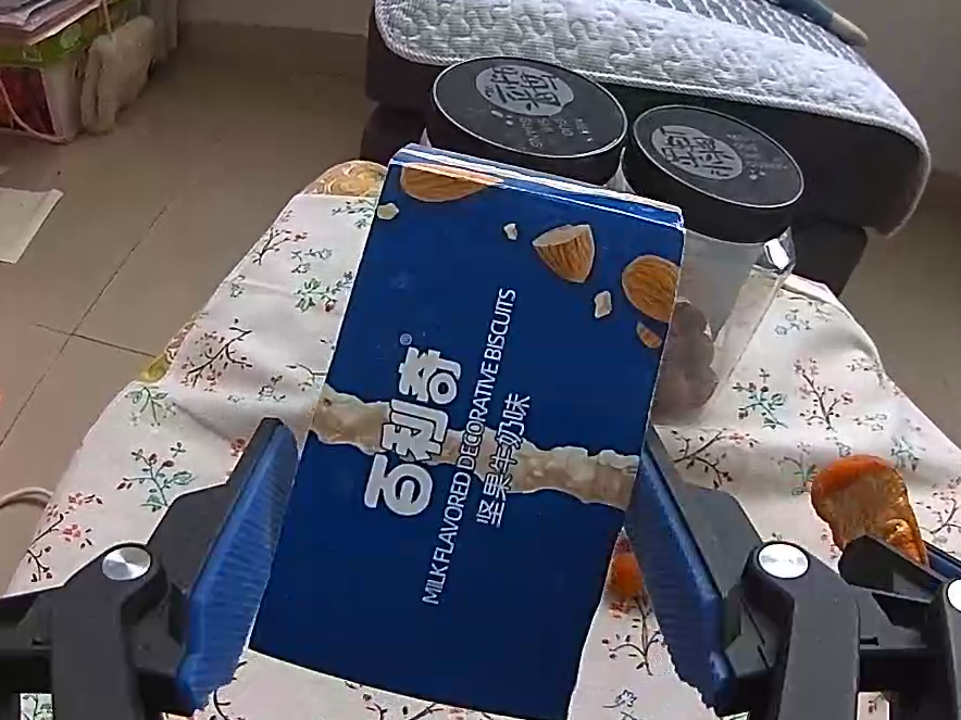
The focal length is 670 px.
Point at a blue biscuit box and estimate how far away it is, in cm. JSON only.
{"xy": [481, 418], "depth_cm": 10.4}
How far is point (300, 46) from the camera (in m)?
1.21
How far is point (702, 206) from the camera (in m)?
0.28
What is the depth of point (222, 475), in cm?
31.1
